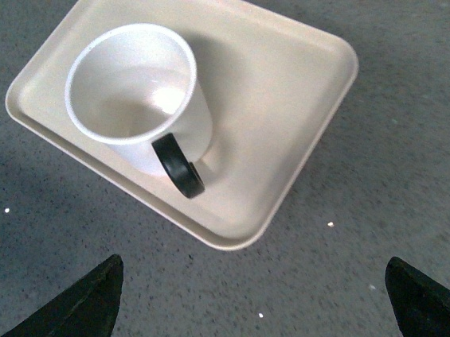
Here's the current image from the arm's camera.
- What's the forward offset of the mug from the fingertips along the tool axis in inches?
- Approximately 8.9 inches
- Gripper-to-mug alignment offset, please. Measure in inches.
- 3.8 inches to the left and 0.1 inches up
